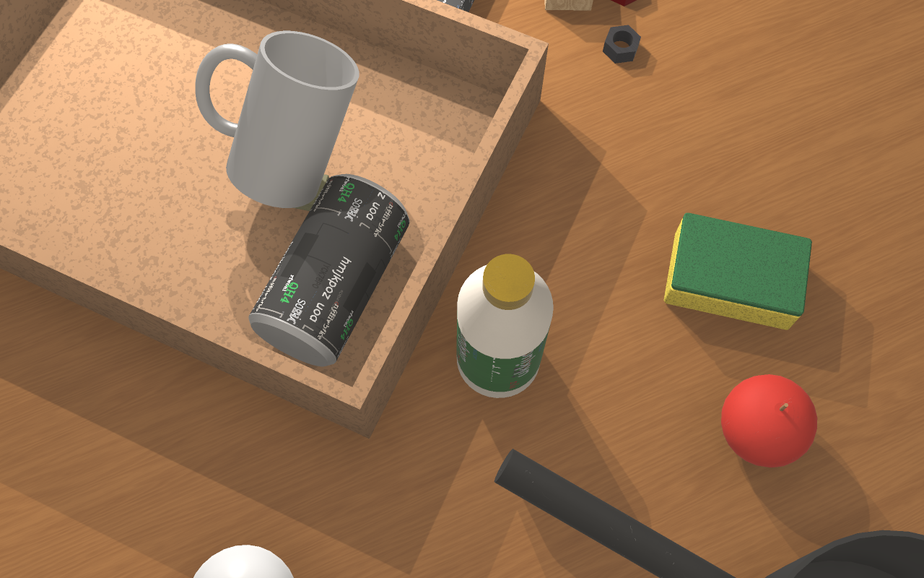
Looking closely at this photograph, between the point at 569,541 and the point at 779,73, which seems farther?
the point at 779,73

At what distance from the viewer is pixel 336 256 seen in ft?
2.196

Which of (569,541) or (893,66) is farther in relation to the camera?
(893,66)

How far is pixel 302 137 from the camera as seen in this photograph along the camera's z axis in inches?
26.37

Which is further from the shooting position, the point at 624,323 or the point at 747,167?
the point at 747,167

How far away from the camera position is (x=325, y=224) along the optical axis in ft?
2.226

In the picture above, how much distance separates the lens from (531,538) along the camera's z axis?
0.667 metres

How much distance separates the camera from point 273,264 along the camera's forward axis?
0.738m

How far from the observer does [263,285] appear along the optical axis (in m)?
0.731

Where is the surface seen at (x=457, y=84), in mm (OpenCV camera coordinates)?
(-4, -162, 798)

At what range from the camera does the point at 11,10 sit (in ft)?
2.521

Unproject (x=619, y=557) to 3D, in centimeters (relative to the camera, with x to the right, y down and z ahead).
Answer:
(10.4, 17.7, 66.3)

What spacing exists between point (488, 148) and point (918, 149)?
34.8 cm

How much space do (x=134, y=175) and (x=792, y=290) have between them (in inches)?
19.30

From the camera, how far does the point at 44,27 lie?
2.667 feet

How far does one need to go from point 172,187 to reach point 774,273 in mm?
445

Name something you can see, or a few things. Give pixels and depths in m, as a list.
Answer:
- nut (625, 37): 0.812 m
- sponge (738, 271): 0.705 m

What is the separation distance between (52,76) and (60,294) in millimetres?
190
